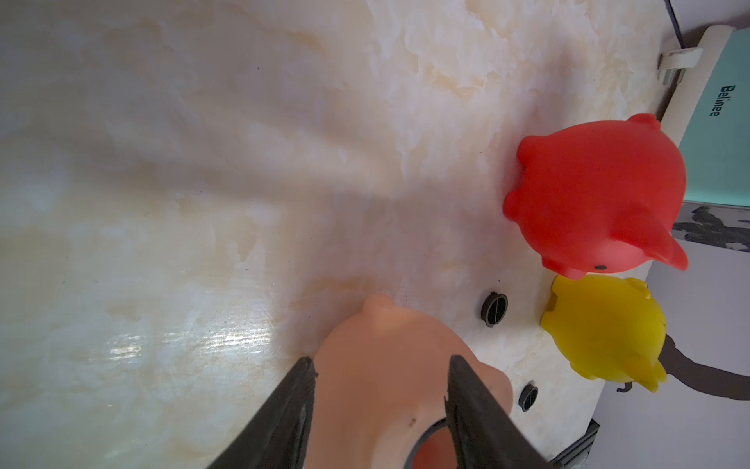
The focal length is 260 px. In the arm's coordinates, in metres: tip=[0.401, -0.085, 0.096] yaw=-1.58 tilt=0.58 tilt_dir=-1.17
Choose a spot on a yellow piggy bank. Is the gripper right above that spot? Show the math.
Yellow piggy bank: pixel (605, 321)
Going straight down, the gripper lands at: (310, 281)
Gap right in the image ≈ 0.306 m
Gap up in the image ≈ -0.096 m
Image right, in the arm's axes = (cos(yaw), sin(yaw)) = (cos(-1.58), sin(-1.58)) = (-0.009, -1.000)
Image up, in the arm's axes = (-sin(yaw), cos(yaw)) = (1.000, -0.009)
Move = gap right · image right + gap up · image up = 0.306 · (-0.009, -1.000) + (-0.096) · (1.000, -0.009) = (-0.099, -0.305) m
Goal = tip + move = (0.401, -0.085) + (-0.099, -0.305) = (0.302, -0.390) m
Distance to move = √((-0.099)² + (-0.305)²) = 0.321 m
Lined up (within 0.02 m)? 0.321 ≥ 0.02, so no
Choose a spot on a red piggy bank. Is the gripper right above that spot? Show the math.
Red piggy bank: pixel (595, 202)
Going straight down, the gripper lands at: (310, 281)
Gap right in the image ≈ 0.181 m
Gap up in the image ≈ 0.041 m
Image right, in the arm's axes = (cos(yaw), sin(yaw)) = (cos(-1.58), sin(-1.58)) = (-0.009, -1.000)
Image up, in the arm's axes = (-sin(yaw), cos(yaw)) = (1.000, -0.009)
Move = gap right · image right + gap up · image up = 0.181 · (-0.009, -1.000) + 0.041 · (1.000, -0.009) = (0.039, -0.181) m
Goal = tip + move = (0.401, -0.085) + (0.039, -0.181) = (0.440, -0.266) m
Distance to move = √(0.039² + (-0.181)²) = 0.185 m
Lined up (within 0.02 m)? 0.185 ≥ 0.02, so no
